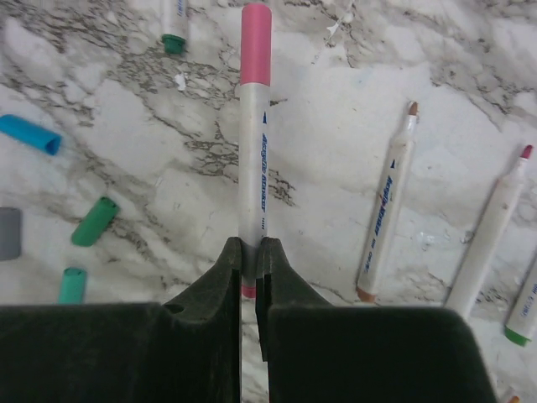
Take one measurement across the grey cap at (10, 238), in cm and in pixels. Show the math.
Actual size ≈ 3.1 cm
Edge pixels: (10, 207), (10, 259)
Size in pixels = 259 − 207 = 52 px
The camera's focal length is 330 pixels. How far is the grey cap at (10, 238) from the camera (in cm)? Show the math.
Distance from the camera = focal length × actual size / size in pixels = 330 × 3.1 / 52 = 19.7 cm
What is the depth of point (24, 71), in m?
0.182
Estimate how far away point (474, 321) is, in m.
0.198
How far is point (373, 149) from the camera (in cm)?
18.3
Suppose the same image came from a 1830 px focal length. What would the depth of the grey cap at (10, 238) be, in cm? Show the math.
Distance from the camera = focal length × actual size / size in pixels = 1830 × 3.1 / 52 = 109.1 cm
